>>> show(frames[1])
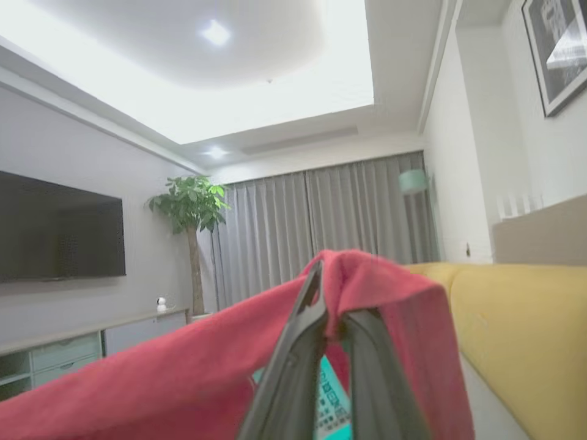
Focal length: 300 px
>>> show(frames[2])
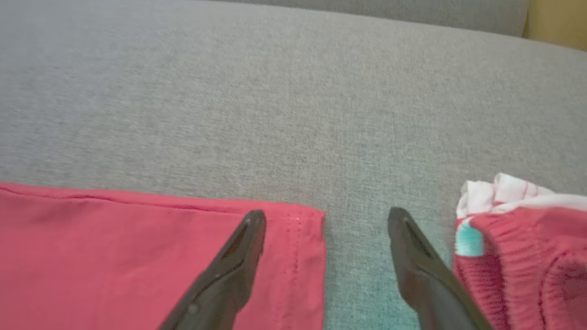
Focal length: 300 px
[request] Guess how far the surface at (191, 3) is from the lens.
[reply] 0.8 feet
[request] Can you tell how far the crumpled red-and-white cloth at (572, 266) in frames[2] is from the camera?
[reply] 0.3 feet
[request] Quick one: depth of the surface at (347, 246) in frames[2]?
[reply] 0.4 feet
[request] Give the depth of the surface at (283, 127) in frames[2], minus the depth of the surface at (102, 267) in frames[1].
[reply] -8.2 feet
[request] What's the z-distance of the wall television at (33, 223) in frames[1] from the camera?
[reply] 7.4 feet
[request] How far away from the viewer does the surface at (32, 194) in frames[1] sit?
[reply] 7.6 feet
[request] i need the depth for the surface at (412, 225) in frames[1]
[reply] 11.9 feet
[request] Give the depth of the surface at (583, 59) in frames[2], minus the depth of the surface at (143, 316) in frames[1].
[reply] -7.9 feet
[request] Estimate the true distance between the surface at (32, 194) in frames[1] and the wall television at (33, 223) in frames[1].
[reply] 0.7 feet
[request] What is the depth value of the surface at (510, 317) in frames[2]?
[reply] 0.3 feet
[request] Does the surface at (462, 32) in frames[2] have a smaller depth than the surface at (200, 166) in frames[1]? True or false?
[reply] true
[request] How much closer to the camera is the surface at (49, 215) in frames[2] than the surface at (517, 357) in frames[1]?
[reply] 1.7 feet
